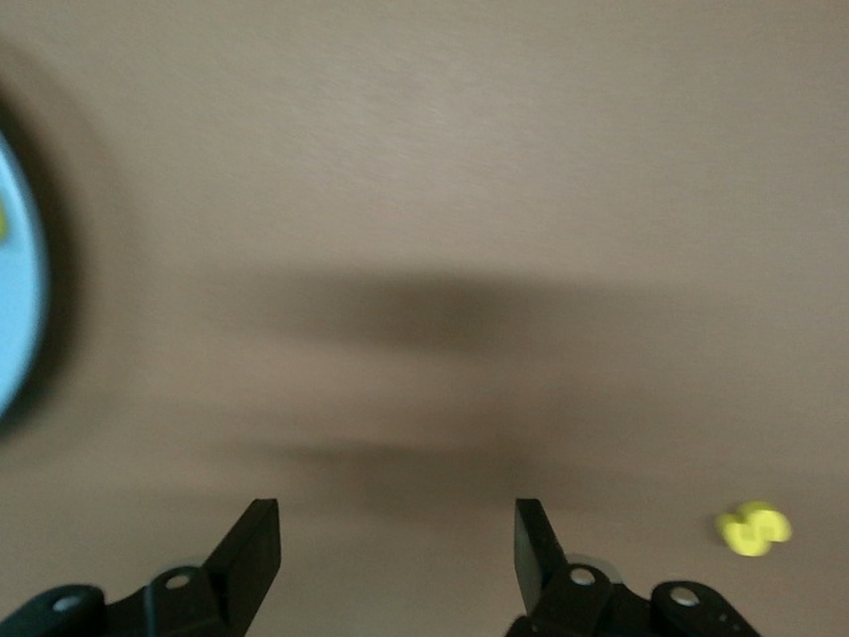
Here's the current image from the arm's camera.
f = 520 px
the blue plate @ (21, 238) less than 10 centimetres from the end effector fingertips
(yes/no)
no
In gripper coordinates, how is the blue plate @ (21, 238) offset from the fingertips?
left 14.3 centimetres, up 9.2 centimetres, forward 3.5 centimetres
